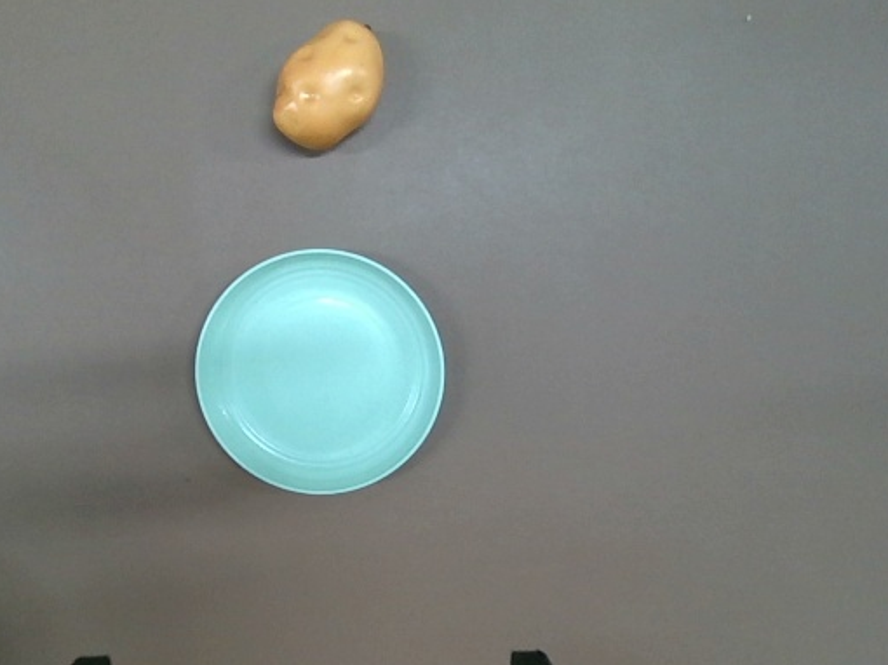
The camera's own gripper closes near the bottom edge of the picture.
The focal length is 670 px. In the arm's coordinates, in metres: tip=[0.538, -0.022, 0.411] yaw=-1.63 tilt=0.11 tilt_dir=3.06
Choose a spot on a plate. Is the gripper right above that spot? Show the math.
Plate: pixel (319, 371)
Spot straight below the gripper: (351, 363)
Error right in the image ≈ -0.027 m
Error up in the image ≈ -0.007 m
Image right, in the arm's axes = (cos(yaw), sin(yaw)) = (cos(-1.63), sin(-1.63)) = (-0.059, -0.998)
Image up, in the arm's axes = (-sin(yaw), cos(yaw)) = (0.998, -0.059)
Move = error right × image right + error up × image up = -0.027 × (-0.059, -0.998) + (-0.007) × (0.998, -0.059) = (-0.005, 0.027) m
New position = tip + move = (0.538, -0.022) + (-0.005, 0.027) = (0.533, 0.005) m
Length of the move = √((-0.005)² + 0.027²) = 0.027 m
Lined up (within 0.02 m)? 0.027 ≥ 0.02, so no
